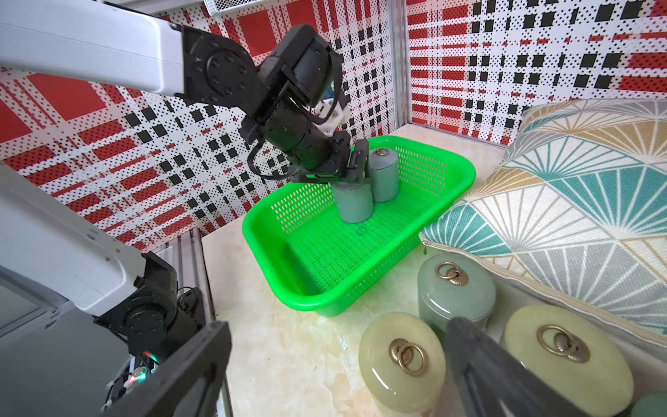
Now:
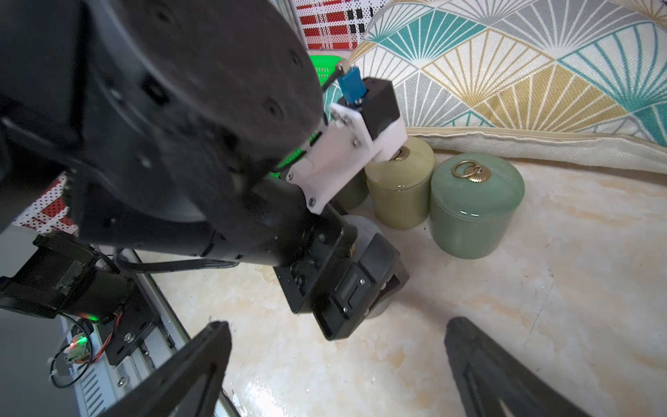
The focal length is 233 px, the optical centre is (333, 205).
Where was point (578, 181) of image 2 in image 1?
out of view
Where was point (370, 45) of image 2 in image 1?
[534, 179]
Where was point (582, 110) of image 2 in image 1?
out of view
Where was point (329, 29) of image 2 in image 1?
[442, 111]
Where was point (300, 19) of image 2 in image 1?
[413, 95]
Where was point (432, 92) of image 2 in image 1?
[637, 278]
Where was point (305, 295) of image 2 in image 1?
moved
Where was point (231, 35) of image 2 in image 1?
moved
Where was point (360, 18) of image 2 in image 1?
[482, 109]
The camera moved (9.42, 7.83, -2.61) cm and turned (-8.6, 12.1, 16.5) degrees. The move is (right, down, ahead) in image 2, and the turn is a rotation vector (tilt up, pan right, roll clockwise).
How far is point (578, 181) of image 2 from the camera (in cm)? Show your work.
In image 1: out of view, so can't triangulate
Estimated depth ≈ 28.9 cm
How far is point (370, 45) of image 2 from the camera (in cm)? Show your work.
In image 1: (534, 179)
Lens distortion: small, but non-square pixels can throw off triangulation
Estimated depth ≈ 31.2 cm
